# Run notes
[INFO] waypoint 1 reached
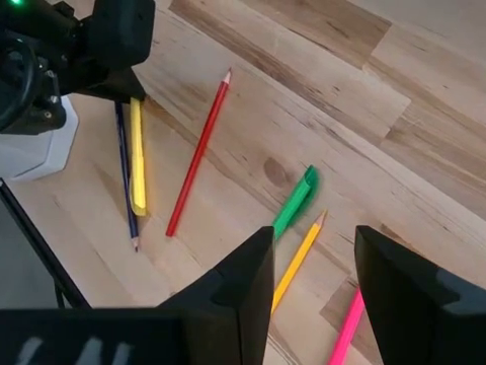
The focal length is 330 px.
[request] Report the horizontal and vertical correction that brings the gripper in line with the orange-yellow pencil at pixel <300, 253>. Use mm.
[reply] 0 millimetres to the left, 91 millimetres down
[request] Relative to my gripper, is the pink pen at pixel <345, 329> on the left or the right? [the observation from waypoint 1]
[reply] Right
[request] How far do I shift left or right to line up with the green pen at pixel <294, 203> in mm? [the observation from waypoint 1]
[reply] 5 millimetres to the left
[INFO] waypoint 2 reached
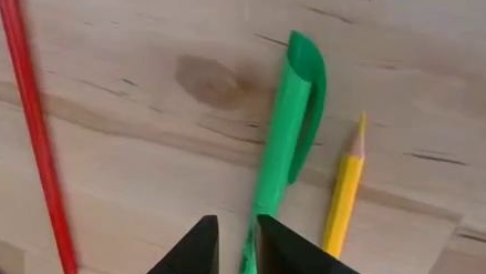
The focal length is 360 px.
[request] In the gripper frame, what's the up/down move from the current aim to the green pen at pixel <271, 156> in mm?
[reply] 14 millimetres up
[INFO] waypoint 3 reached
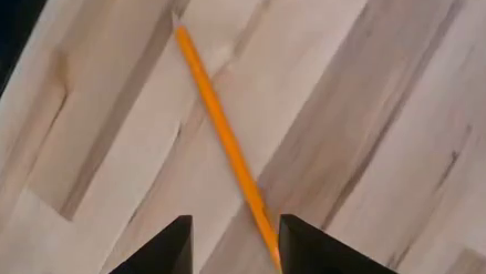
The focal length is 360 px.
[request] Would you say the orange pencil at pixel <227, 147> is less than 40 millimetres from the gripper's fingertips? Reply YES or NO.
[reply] NO
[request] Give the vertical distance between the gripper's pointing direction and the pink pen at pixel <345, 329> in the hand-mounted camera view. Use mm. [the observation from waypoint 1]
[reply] 135 millimetres down
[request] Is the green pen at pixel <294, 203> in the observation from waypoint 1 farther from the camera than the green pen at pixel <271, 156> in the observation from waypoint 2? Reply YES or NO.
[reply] YES
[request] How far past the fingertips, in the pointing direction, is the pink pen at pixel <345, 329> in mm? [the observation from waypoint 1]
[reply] ~99 millimetres
